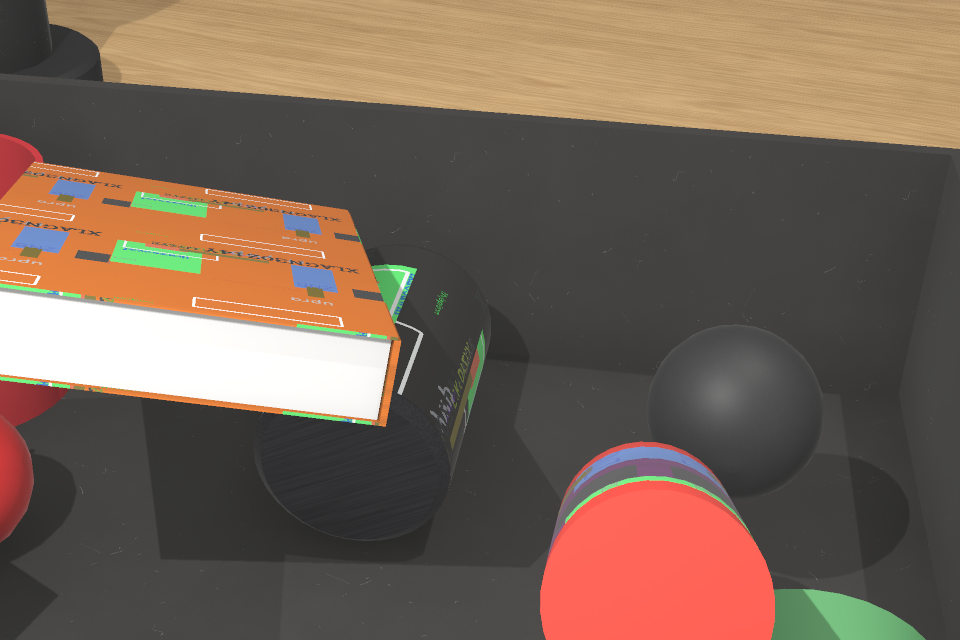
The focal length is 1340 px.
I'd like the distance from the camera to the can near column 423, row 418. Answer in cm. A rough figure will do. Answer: Judging by eye, the can near column 423, row 418 is 48 cm from the camera.
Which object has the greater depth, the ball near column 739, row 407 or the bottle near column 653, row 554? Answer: Between the ball near column 739, row 407 and the bottle near column 653, row 554, the greater distance from the camera belongs to the ball.
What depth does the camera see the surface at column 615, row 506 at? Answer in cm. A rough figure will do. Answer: The distance between the lens and the surface at column 615, row 506 is 30 cm.
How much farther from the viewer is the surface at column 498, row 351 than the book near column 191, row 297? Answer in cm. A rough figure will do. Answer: Measured from the camera, the surface at column 498, row 351 sits behind the book near column 191, row 297 by 25 cm.
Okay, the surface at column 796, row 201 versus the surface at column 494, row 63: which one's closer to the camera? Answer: When the surface at column 796, row 201 and the surface at column 494, row 63 are compared by distance to the camera, the closer is the surface at column 796, row 201.
